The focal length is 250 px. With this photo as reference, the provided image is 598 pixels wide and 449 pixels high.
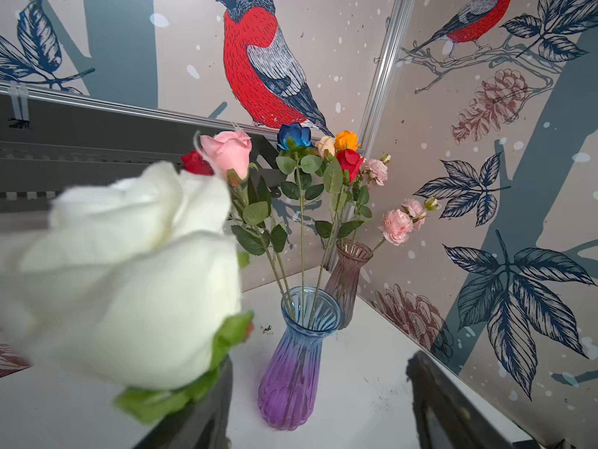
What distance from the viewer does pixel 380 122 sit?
0.770 meters

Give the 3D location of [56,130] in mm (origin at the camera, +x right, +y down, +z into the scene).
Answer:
(-312, -114, 352)

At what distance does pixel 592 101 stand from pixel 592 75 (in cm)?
4.4

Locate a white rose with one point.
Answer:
[126,271]

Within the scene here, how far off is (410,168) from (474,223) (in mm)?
220

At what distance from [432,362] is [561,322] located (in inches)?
26.86

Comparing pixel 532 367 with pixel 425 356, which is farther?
pixel 532 367

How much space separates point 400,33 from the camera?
686 millimetres

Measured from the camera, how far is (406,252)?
749 mm

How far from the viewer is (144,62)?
423mm

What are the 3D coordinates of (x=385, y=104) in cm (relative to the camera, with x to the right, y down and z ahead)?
(26.9, -34.8, 75.2)

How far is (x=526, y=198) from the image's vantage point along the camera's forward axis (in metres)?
0.512

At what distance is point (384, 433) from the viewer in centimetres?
47.5

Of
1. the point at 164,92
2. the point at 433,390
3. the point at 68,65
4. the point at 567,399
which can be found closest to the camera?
the point at 433,390

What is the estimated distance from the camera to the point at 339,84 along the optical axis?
2.227 ft

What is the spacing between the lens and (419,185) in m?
0.692

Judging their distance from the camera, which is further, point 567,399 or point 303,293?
point 567,399

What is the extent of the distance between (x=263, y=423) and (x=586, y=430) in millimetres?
679
